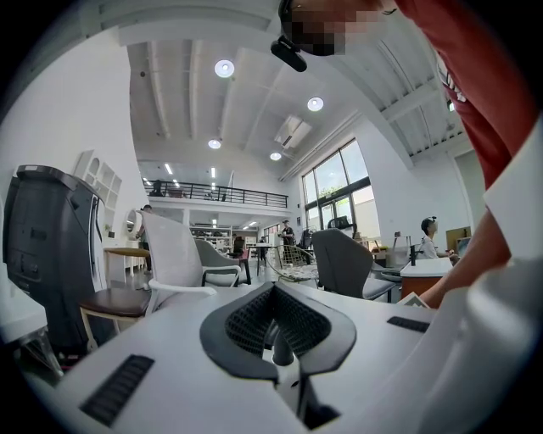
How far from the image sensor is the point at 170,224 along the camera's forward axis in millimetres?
640

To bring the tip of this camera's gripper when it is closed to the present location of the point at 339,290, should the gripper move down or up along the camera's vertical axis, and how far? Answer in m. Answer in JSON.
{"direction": "down", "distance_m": 0.341}

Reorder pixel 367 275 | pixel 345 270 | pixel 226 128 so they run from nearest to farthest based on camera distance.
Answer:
pixel 367 275 < pixel 345 270 < pixel 226 128

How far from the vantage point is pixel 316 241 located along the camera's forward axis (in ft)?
2.610

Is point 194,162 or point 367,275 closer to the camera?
point 367,275

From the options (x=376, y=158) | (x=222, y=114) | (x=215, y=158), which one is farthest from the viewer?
(x=215, y=158)

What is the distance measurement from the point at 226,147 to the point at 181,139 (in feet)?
6.982

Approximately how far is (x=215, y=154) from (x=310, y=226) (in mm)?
5430

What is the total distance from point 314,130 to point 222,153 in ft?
13.581

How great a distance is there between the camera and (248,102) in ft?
11.696

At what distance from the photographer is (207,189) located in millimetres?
5213

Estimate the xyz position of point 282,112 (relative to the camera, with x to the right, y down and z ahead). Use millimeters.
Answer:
(409, -3943, 3907)

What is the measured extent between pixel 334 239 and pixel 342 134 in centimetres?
484.5

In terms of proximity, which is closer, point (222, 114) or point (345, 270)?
point (345, 270)

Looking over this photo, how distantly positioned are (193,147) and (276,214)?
495.4cm

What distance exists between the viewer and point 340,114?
335.6cm

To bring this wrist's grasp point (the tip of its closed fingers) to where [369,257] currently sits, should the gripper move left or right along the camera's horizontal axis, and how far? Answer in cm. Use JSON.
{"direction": "right", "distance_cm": 46.1}

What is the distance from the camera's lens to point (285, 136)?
4257 mm

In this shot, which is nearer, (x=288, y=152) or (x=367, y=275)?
(x=367, y=275)

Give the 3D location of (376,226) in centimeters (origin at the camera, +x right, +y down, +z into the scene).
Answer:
(307.0, 22.9, 311.7)

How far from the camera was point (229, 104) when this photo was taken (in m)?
3.535

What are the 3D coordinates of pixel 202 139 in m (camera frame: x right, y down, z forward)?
(-3.138, -3.649, 4.894)

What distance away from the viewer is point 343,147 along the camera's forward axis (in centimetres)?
399.0

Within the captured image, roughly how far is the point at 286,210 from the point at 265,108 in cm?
458.0

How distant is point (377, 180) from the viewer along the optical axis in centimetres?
280.8

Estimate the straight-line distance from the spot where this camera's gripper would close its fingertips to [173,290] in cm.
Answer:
46.8

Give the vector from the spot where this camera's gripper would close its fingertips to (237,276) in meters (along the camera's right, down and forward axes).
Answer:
(-0.261, 0.381, 0.785)
